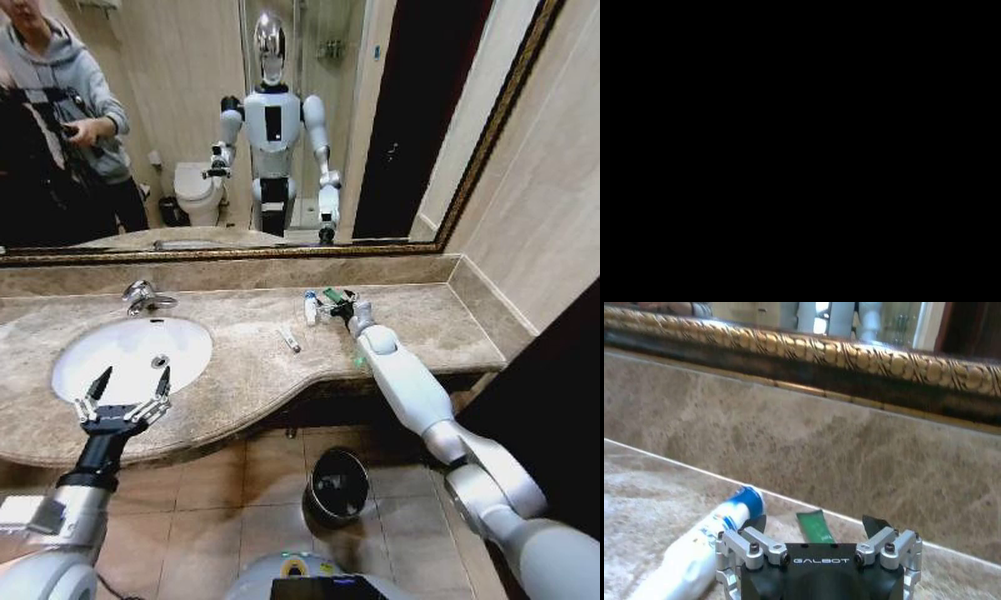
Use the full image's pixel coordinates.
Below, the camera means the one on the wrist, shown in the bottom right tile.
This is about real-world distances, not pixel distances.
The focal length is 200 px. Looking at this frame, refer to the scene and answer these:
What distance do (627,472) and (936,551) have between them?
454 mm

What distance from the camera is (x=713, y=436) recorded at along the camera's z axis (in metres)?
0.33

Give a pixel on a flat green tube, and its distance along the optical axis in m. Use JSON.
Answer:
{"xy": [812, 525], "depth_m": 0.248}

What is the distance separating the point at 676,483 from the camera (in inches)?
12.00

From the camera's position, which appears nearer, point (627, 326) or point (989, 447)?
point (989, 447)

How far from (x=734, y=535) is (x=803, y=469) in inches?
6.58

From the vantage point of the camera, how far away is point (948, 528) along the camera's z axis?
0.871ft

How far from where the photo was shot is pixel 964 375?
0.712ft

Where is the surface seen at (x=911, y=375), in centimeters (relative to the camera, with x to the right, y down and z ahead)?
(12.3, -6.8, 23.2)

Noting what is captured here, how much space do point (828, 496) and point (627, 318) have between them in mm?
366

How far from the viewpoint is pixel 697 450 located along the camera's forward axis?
339 millimetres

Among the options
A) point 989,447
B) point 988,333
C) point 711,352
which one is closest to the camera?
point 989,447

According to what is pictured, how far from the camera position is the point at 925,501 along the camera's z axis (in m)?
0.27

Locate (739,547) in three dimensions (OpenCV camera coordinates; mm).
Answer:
(-41, 44, 128)

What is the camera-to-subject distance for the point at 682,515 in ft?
0.82

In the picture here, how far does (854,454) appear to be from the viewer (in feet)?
0.91

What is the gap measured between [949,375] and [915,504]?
0.412 feet

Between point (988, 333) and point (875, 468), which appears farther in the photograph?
point (988, 333)
